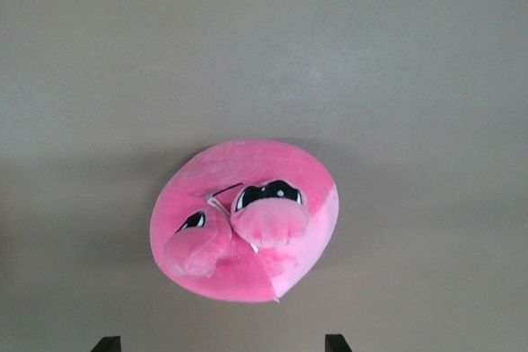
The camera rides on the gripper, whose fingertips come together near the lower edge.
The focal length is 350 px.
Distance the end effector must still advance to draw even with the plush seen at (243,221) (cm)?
Along the gripper's pointing direction, the plush seen at (243,221) lies ahead of the fingertips by 7.9 centimetres.
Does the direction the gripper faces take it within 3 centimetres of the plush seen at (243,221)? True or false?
false
